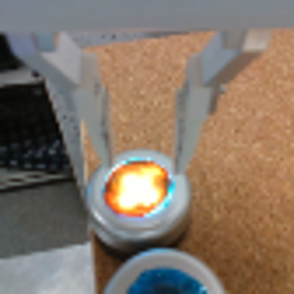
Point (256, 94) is 0 cm above the table.
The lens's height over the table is 23 cm.
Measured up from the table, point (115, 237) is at 3 cm.
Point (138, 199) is 4 cm above the table.
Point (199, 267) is 4 cm above the table.
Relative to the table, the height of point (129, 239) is 3 cm.
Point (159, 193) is 4 cm above the table.
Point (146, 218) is 4 cm above the table.
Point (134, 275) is 4 cm above the table.
